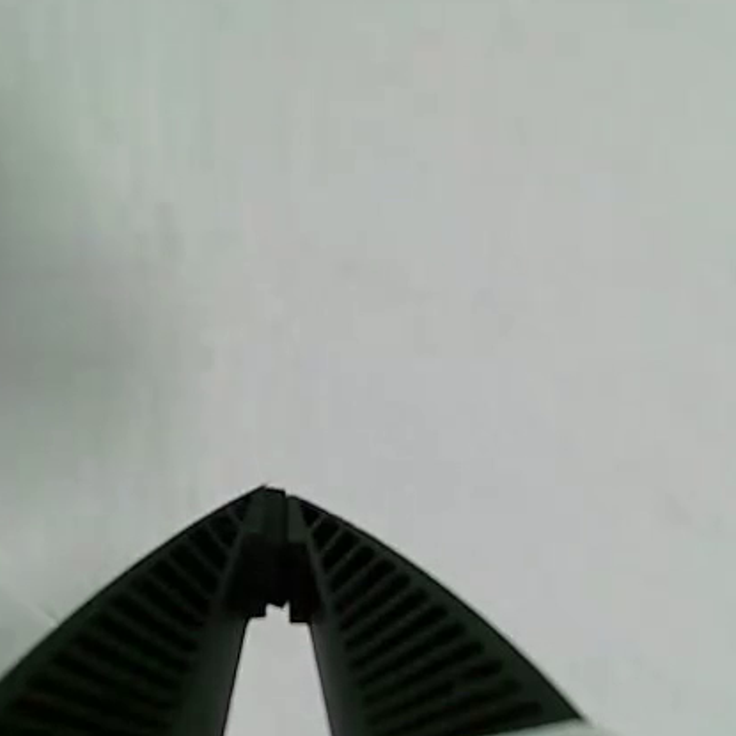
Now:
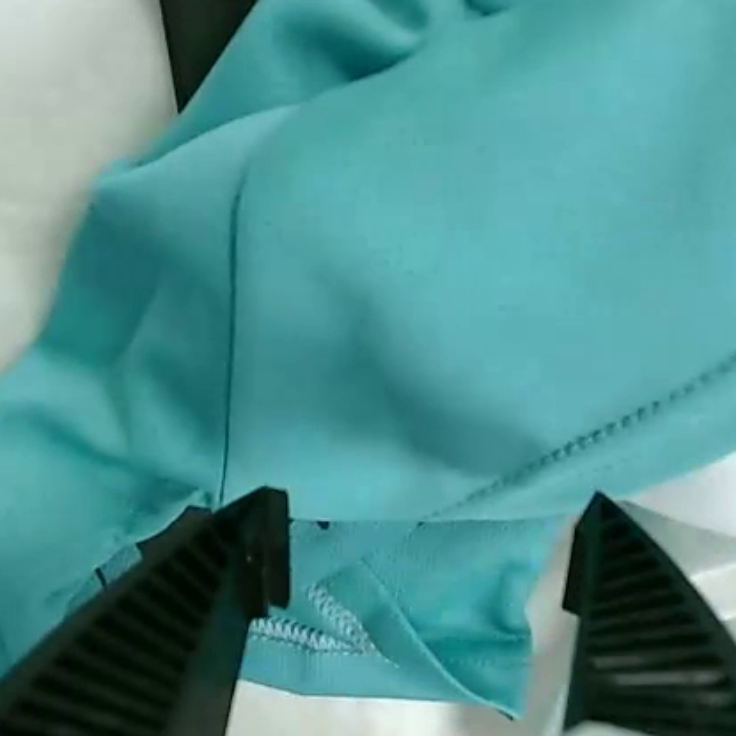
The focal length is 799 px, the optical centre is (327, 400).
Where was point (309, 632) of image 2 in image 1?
hidden
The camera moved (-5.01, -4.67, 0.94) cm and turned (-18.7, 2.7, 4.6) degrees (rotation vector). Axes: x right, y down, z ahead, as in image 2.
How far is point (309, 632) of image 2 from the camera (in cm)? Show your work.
In image 1: hidden, so can't triangulate
Depth by eye ≈ 19.8 cm
